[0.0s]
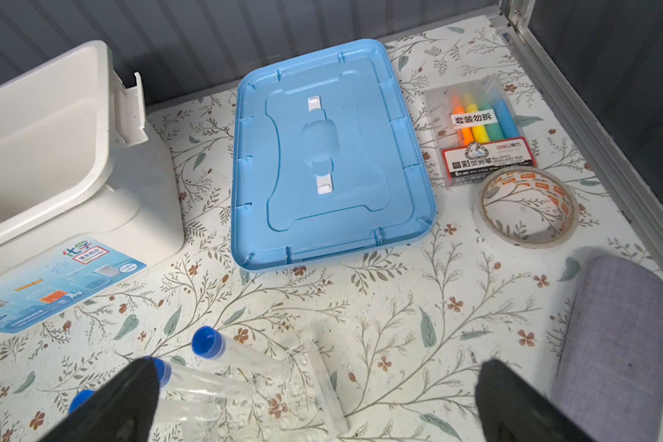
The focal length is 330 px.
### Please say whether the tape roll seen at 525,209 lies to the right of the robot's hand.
Yes.

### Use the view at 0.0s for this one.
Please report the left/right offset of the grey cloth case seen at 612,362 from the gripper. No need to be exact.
221 millimetres to the right.

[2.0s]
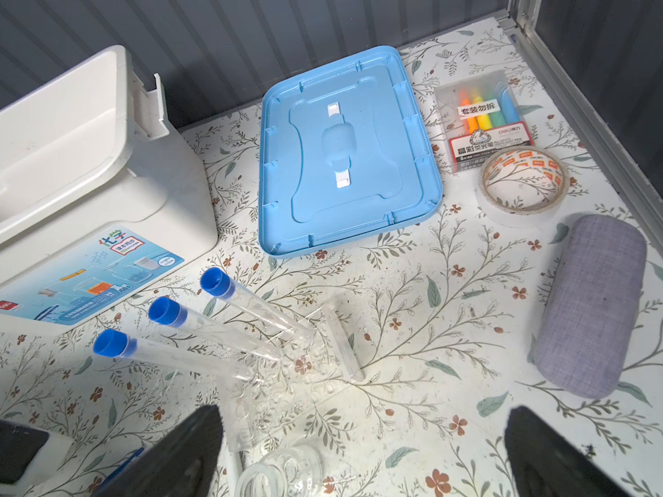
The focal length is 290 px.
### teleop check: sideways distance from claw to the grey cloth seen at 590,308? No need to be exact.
189 millimetres to the right.

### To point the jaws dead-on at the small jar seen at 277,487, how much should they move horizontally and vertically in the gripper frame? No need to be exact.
60 millimetres to the left and 148 millimetres down.

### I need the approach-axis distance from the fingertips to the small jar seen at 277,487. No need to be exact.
~58 millimetres.

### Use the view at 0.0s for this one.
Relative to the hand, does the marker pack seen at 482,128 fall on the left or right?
Right.

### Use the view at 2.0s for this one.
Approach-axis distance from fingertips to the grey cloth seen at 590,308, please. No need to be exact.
~133 millimetres.

